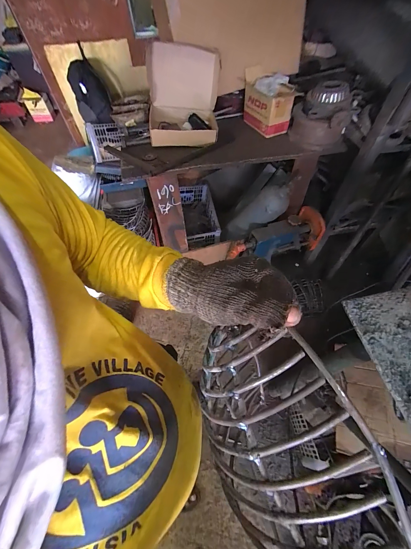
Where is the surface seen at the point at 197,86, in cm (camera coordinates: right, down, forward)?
(-3.3, -79.5, 101.0)

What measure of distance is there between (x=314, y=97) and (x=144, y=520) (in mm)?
1288

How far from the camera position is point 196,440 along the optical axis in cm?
30.0

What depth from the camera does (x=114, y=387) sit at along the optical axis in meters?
0.230

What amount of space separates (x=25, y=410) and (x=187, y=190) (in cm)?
159.6

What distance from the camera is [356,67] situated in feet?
3.937

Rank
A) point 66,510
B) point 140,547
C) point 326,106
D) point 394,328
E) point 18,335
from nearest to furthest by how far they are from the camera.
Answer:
point 18,335 → point 66,510 → point 140,547 → point 394,328 → point 326,106

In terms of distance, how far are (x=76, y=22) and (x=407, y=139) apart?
5.836ft

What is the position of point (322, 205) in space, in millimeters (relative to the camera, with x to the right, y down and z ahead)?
(693, -406, 1417)

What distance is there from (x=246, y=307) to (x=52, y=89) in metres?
2.061

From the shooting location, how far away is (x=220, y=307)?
0.216 m

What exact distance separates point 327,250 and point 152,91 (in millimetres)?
1844

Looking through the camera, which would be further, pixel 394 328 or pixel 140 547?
pixel 394 328

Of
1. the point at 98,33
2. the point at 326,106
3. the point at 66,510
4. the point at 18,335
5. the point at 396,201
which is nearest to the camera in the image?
the point at 18,335

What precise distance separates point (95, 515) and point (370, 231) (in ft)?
5.366

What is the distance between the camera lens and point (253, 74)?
1.070m

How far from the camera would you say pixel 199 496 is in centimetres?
93.9

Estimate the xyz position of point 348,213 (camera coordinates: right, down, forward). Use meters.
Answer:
(0.747, -0.317, 1.243)

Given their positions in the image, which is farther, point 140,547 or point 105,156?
point 105,156

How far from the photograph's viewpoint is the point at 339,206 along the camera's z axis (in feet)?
4.157

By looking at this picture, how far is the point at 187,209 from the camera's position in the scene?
1.637 metres

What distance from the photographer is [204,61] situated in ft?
3.034

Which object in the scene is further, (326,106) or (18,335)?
(326,106)
